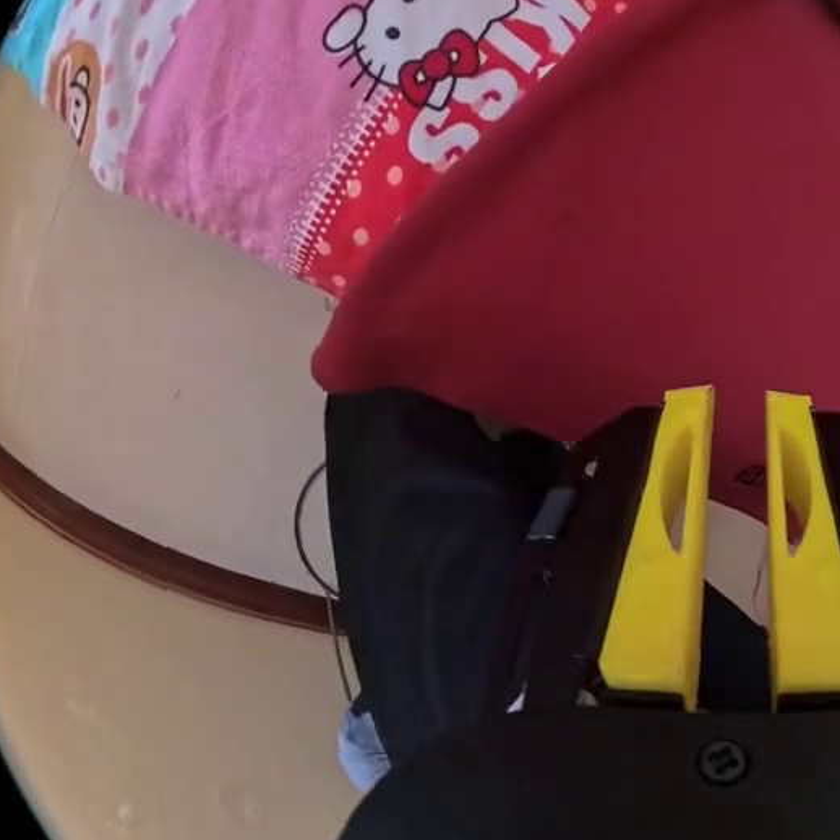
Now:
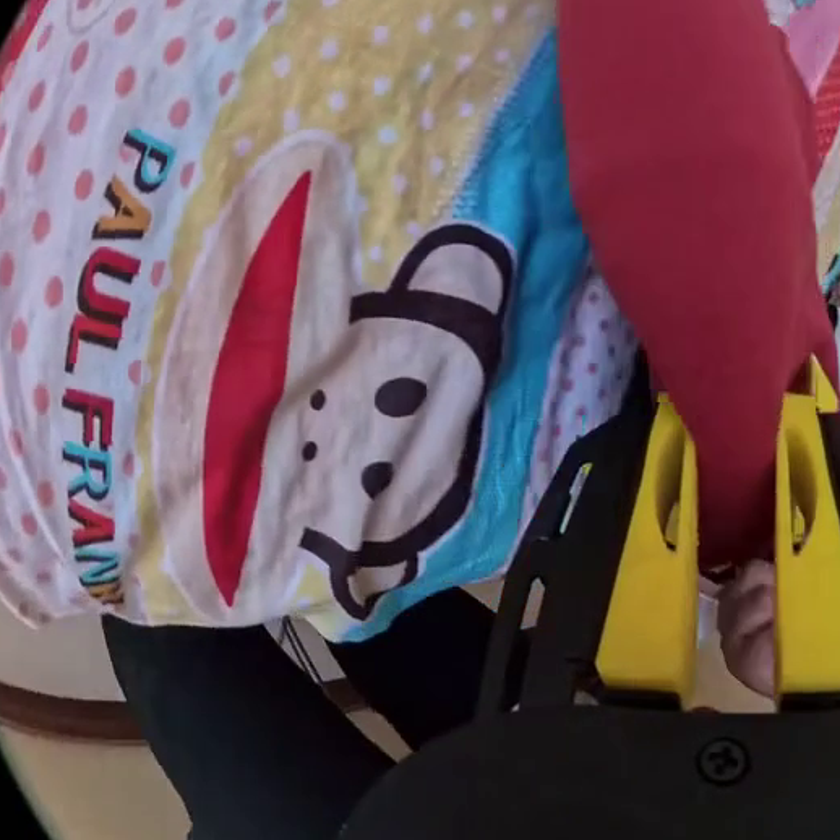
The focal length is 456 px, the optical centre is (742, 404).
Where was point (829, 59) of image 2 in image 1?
out of view
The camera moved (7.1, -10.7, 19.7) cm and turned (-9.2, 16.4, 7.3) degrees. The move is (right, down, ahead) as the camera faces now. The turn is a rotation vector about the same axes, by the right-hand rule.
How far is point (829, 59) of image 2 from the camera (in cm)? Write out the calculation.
In image 1: out of view, so can't triangulate
Depth by eye: about 49.3 cm
